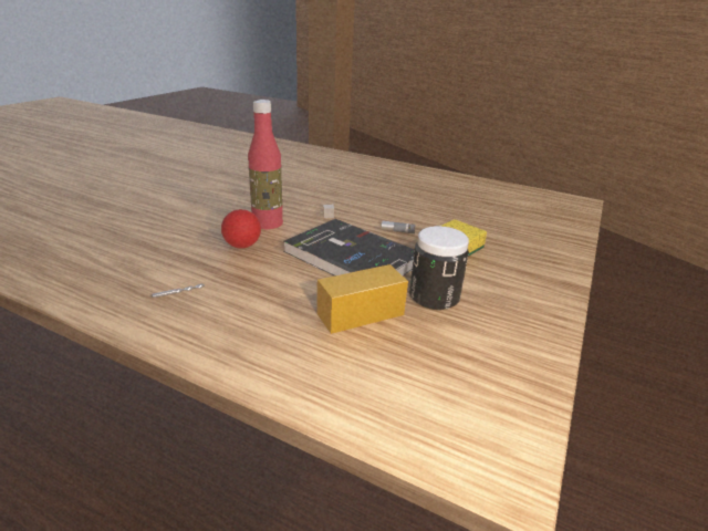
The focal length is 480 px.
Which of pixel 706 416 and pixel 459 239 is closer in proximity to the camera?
pixel 459 239

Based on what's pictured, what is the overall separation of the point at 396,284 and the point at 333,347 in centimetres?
12.2

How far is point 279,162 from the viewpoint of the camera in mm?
875

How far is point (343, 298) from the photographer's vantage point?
0.625m

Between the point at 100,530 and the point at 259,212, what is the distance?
90.3 cm

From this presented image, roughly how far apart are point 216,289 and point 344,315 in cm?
21.8

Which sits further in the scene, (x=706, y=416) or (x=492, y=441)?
(x=706, y=416)

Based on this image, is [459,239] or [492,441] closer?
[492,441]

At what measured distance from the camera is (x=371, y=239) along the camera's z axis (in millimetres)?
855

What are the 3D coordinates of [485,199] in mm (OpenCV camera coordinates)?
(304, -153, 1111)

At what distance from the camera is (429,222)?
3.220ft

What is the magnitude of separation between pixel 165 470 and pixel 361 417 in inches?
40.80

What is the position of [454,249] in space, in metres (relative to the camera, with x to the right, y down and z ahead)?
(0.137, -0.022, 0.656)

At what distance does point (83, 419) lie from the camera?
145.9 centimetres

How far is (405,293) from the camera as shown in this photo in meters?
0.672

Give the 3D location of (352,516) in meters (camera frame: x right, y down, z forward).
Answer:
(-0.004, 0.642, 1.229)

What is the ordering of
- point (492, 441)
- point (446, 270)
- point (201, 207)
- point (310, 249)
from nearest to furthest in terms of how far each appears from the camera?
point (492, 441), point (446, 270), point (310, 249), point (201, 207)

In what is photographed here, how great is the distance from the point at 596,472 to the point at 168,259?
1.308 meters

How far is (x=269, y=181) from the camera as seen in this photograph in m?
0.875

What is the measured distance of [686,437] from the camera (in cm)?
150.6

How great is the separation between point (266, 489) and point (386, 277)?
892 mm

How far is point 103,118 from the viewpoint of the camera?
160.5cm

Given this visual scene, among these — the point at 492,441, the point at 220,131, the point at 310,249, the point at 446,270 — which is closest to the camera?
the point at 492,441
